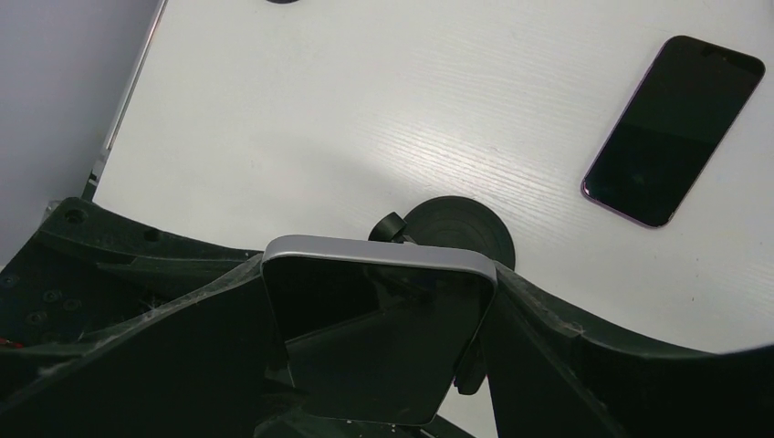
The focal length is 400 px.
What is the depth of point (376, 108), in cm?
39.8
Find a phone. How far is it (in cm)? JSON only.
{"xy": [702, 78], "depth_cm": 30.5}
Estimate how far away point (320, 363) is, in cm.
14.1
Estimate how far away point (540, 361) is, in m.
0.087
